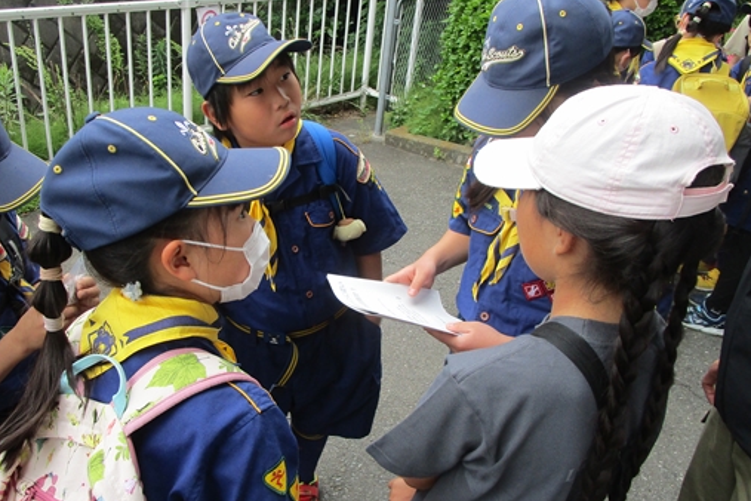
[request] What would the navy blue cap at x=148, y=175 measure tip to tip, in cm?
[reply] Roughly 27.2 centimeters at its longest.
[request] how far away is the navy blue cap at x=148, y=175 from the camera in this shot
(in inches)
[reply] I'd say 36.4 inches.
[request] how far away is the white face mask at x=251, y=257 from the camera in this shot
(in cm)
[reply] Depth: 105.3 centimeters.
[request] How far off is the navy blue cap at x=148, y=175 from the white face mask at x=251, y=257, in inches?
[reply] Around 7.2 inches.
